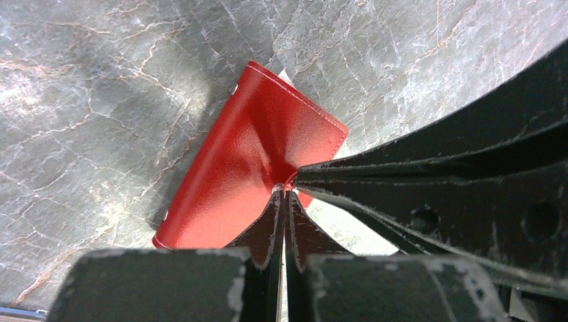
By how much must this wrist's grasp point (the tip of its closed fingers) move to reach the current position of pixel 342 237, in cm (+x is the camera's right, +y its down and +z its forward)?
(4.9, 4.7, 10.5)

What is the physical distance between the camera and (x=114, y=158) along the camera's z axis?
0.131 m

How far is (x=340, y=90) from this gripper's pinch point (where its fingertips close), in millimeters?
81

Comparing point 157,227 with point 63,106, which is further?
point 157,227

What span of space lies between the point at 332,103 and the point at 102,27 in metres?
0.125

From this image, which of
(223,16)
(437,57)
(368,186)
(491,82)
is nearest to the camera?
(368,186)

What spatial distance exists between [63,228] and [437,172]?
0.157m

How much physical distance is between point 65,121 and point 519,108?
0.152 meters

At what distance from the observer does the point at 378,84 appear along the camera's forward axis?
0.201 metres

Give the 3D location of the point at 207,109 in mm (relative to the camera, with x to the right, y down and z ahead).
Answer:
(-40, -27, 144)

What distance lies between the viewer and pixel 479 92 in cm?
27.9

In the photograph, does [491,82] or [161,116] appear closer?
[161,116]

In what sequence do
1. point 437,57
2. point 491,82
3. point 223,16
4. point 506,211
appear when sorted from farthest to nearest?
point 491,82
point 437,57
point 223,16
point 506,211

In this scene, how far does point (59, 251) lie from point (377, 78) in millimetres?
205

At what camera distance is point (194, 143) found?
148 millimetres

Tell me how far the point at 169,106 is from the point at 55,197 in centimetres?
6.2

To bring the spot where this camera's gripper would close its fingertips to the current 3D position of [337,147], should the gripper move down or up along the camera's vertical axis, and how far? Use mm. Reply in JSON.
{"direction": "up", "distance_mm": 27}

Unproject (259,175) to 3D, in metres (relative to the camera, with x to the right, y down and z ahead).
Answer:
(-0.015, 0.007, 0.152)

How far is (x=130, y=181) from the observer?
13.9 cm

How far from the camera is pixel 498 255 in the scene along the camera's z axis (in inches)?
2.40

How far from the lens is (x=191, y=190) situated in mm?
144

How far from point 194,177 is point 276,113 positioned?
5.2cm

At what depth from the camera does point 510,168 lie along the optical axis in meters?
0.074

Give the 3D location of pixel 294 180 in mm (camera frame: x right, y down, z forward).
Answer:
(3, 10, 156)

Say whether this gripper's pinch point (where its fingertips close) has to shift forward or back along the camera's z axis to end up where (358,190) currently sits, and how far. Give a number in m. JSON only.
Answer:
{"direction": "back", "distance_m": 0.036}

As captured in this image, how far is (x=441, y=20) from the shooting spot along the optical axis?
0.683 ft

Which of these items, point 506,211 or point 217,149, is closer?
point 506,211
